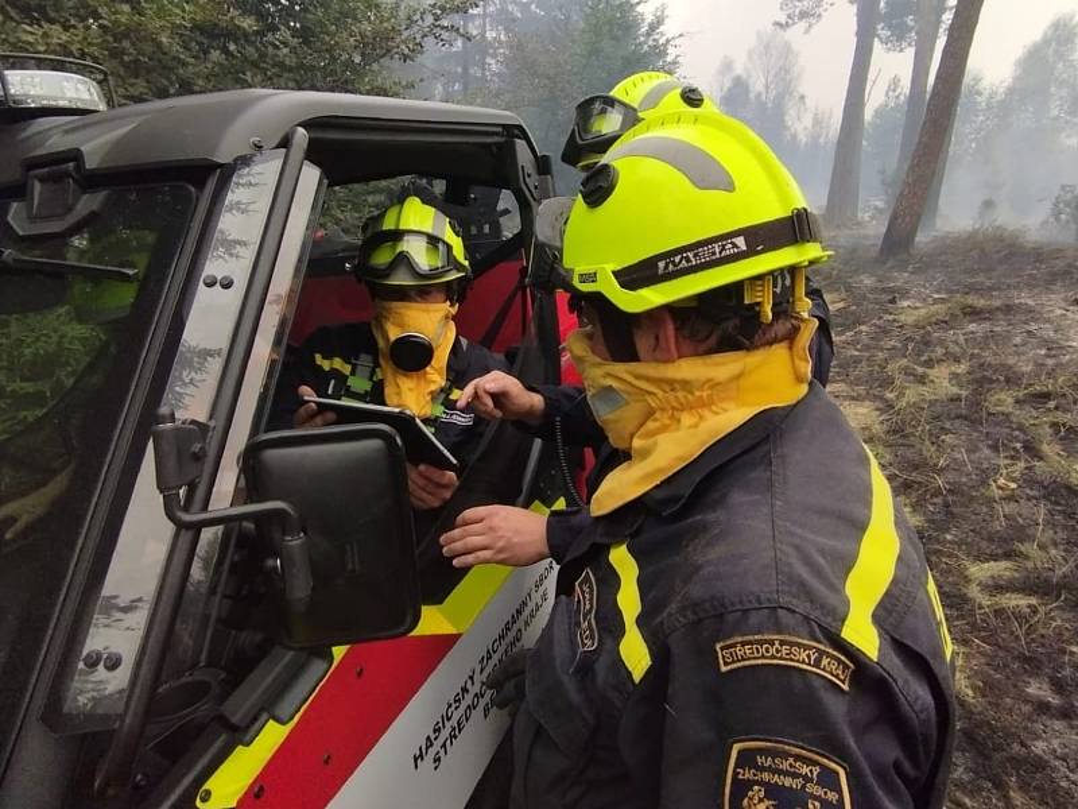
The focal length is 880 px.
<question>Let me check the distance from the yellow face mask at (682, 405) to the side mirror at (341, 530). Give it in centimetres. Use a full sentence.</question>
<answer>The yellow face mask at (682, 405) and the side mirror at (341, 530) are 40.1 cm apart.</answer>
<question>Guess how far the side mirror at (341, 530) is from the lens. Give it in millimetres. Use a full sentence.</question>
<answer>The range from the camera to the side mirror at (341, 530) is 812 mm.</answer>
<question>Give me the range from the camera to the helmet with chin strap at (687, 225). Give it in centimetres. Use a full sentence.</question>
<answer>From where the picture was taken, the helmet with chin strap at (687, 225) is about 95.3 cm away.</answer>
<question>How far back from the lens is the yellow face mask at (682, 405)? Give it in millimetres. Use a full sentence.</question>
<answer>Seen from the camera, the yellow face mask at (682, 405) lies at a depth of 981 mm.</answer>
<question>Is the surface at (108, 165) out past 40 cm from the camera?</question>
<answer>yes</answer>
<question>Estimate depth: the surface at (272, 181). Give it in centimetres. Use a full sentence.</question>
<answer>From where the picture was taken, the surface at (272, 181) is about 98.9 cm away.</answer>
